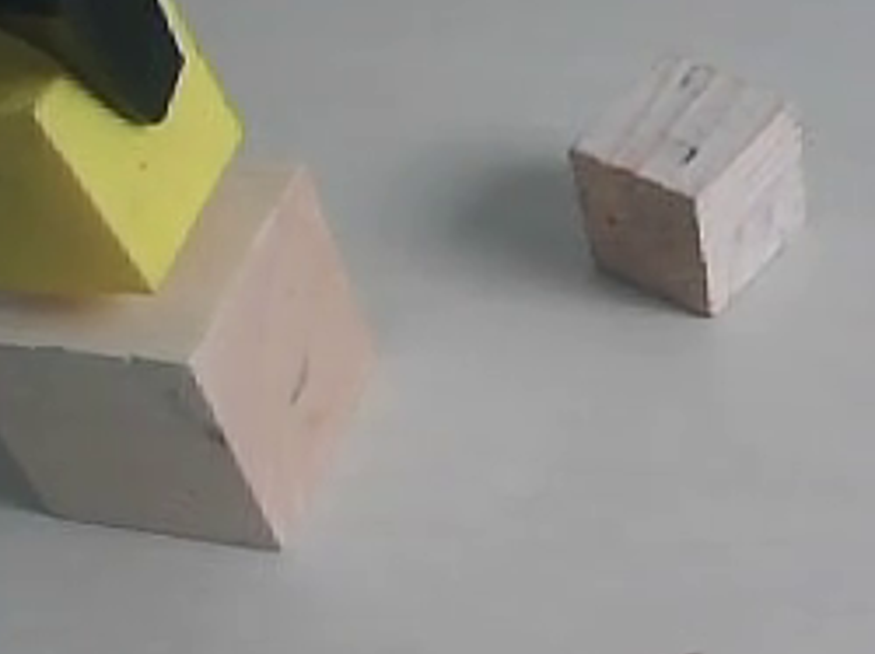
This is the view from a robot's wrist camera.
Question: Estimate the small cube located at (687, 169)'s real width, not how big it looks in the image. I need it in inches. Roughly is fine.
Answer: 3in.

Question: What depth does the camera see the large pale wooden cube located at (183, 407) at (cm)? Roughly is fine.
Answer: 46cm.

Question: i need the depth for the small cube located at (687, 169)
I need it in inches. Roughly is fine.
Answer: 20in.

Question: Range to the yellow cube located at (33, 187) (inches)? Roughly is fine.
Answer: 16in.

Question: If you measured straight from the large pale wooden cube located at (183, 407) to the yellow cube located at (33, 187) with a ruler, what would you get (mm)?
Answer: 69mm.

